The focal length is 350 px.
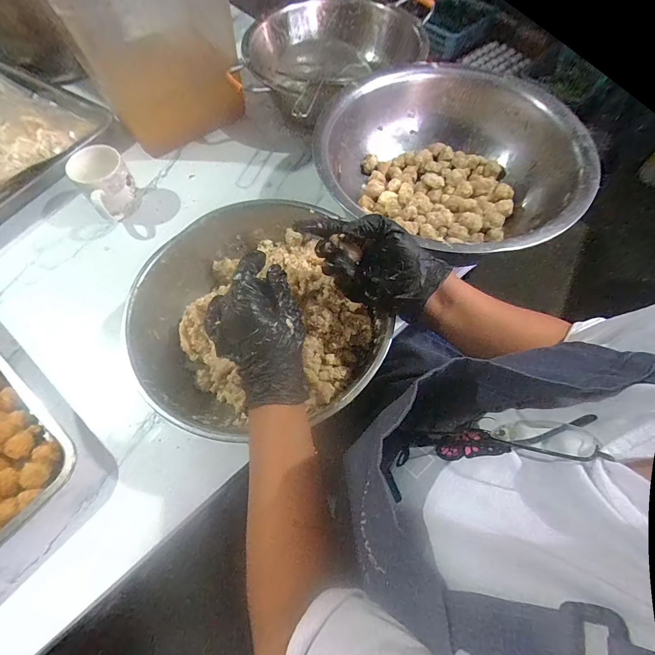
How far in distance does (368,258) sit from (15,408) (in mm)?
513

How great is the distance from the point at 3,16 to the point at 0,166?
354 mm

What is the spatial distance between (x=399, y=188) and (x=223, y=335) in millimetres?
421

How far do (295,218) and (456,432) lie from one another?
358mm

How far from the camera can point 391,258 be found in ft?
1.18

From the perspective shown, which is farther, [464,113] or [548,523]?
[464,113]

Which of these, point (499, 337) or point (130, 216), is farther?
point (130, 216)

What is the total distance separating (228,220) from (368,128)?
1.079 feet

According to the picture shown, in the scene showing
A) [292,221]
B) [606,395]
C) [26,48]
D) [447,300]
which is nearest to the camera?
[606,395]

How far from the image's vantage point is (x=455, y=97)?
624mm

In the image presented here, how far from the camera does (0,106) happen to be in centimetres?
60.6

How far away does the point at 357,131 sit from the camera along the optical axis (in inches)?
24.37

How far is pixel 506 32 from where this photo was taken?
0.48 m

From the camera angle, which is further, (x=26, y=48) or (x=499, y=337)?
(x=26, y=48)

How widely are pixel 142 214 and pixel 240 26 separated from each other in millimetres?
606

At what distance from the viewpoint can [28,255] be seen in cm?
60.4

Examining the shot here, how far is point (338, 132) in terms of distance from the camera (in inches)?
22.93

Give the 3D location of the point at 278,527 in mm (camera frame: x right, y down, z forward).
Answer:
(-40, 162, 282)

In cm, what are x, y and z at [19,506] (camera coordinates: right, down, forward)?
(-36.2, 21.0, 41.0)

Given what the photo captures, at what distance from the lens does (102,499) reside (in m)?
0.44

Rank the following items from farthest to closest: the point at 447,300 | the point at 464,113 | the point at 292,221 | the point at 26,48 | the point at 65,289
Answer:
the point at 26,48 → the point at 464,113 → the point at 65,289 → the point at 292,221 → the point at 447,300

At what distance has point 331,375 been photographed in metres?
0.43

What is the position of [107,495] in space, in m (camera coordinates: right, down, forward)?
(-0.277, 0.211, 0.439)
